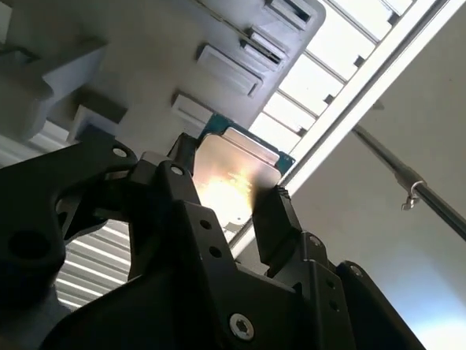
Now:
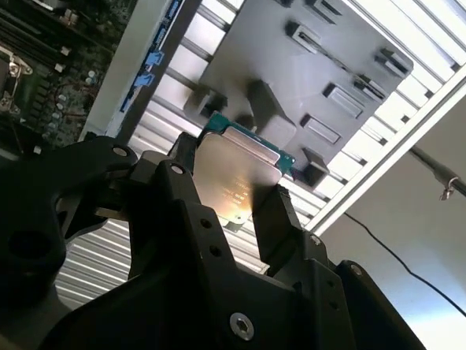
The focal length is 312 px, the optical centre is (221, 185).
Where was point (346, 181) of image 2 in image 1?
hidden
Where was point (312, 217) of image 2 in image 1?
hidden
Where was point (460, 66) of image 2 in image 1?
[400, 17]
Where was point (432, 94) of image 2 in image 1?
[363, 61]
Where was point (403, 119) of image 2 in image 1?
[327, 99]
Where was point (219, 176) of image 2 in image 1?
moved
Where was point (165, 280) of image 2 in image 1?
on the gripper
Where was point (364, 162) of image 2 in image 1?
hidden
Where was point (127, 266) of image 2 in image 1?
out of view
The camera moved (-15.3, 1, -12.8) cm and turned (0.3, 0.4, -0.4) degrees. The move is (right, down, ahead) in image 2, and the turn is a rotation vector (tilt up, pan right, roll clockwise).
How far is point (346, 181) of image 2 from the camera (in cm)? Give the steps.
Match in image 1: hidden, so can't triangulate
Estimated depth ≈ 48.1 cm
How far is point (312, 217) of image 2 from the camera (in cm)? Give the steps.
Match in image 1: hidden, so can't triangulate
Estimated depth ≈ 51.6 cm
